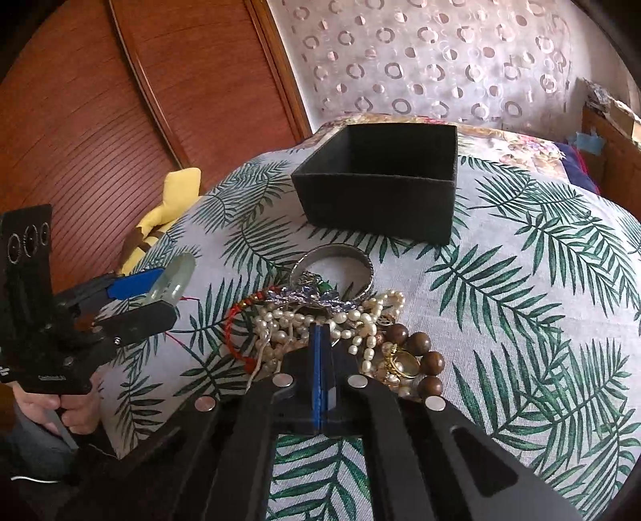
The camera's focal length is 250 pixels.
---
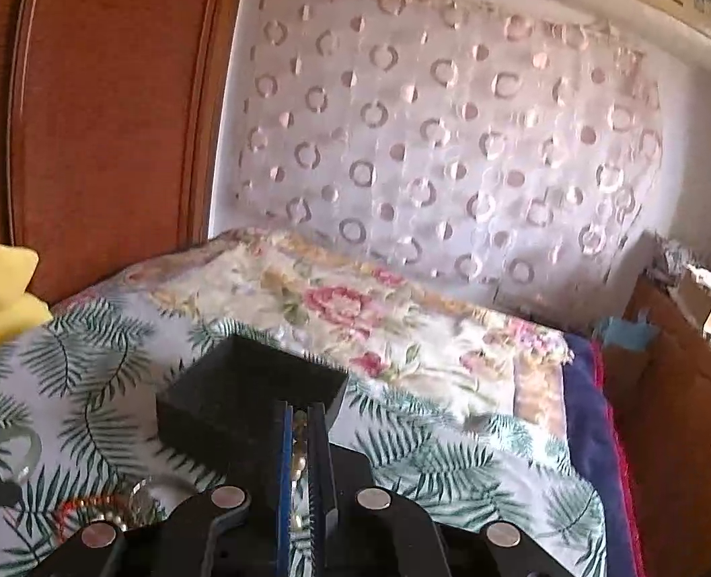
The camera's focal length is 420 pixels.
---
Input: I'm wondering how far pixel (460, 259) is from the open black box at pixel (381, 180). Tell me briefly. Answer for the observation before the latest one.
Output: Looks like 8.1 cm.
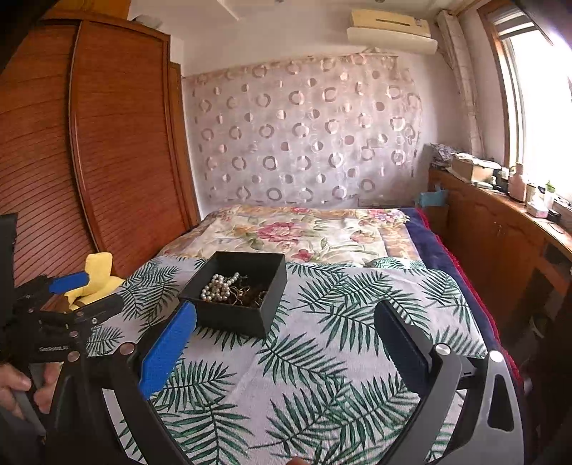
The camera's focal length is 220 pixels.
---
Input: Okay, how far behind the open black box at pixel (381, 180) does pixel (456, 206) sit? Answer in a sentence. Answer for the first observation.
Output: Pixel (456, 206) is 4.1 cm farther back.
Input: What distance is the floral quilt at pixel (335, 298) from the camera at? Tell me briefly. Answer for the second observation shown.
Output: Roughly 132.0 cm.
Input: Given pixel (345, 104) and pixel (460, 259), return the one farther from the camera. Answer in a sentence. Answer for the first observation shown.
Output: Pixel (345, 104), it's more distant.
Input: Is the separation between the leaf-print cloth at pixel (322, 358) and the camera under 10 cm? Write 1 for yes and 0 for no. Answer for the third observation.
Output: 0
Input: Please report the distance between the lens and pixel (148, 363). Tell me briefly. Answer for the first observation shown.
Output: Maybe 17.7 cm.
